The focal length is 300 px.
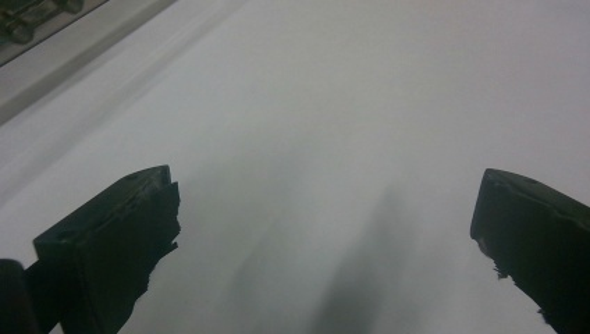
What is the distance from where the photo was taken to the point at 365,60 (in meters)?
0.194

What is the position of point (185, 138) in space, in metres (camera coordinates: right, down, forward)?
(-0.057, -0.015, 0.158)

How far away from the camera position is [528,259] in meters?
0.069

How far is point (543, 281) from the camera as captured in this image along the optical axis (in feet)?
0.216

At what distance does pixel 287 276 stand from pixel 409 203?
6.9 cm

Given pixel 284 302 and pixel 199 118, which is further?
pixel 199 118

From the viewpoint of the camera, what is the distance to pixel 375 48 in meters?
0.200

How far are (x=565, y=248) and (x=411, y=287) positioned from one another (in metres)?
0.078

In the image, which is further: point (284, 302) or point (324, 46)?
point (324, 46)

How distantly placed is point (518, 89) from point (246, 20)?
0.600 ft

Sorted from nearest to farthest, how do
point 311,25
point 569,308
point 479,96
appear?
point 569,308 < point 479,96 < point 311,25

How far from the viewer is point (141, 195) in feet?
0.232

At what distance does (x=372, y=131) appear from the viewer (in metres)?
0.168

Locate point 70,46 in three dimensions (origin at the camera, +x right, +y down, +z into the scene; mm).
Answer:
(-138, -74, 183)

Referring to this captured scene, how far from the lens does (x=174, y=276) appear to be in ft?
0.414

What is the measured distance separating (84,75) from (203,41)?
0.072m

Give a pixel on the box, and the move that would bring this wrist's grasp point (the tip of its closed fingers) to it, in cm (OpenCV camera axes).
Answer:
(27, 21), offset (-12.0, -6.8, 1.1)

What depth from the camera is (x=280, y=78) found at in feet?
0.597
